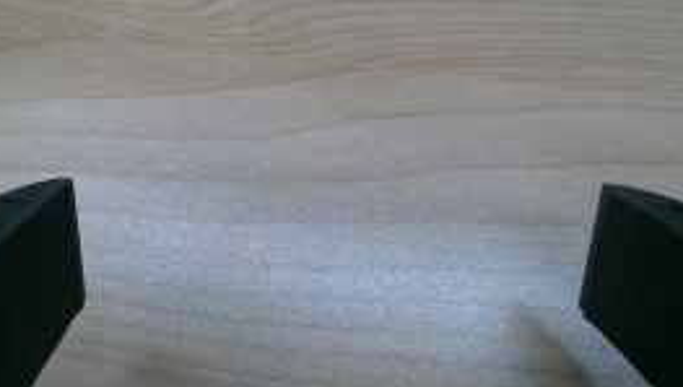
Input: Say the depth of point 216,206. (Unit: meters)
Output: about 0.087 m
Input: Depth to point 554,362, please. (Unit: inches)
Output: about 3.1 in
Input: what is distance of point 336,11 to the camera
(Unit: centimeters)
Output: about 11.2 cm
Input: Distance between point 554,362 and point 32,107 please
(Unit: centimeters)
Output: about 9.3 cm
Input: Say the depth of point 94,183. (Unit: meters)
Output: about 0.089 m
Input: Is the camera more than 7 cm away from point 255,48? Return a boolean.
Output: true
